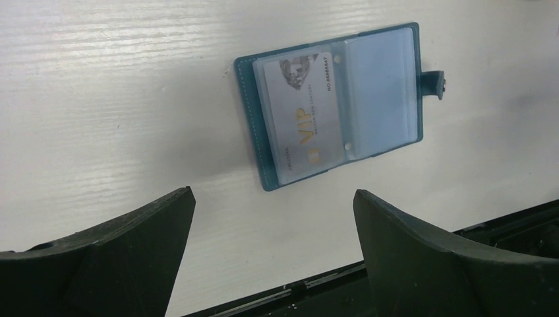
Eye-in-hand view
**Placing ten identical items end to end, which would make the longer row: ten of the teal-blue card holder at <383, 84> or the whitish credit card at <299, 76>?
(1) the whitish credit card
(2) the teal-blue card holder**
2

**In a largest-first ranking, would it be wrong to place the teal-blue card holder at <383, 84> behind the whitish credit card at <299, 76>?
(1) no
(2) yes**
2

**To hold on to the teal-blue card holder at <383, 84> for as long as possible while panning, which way should the camera go, left or right?
(1) left
(2) right**
2

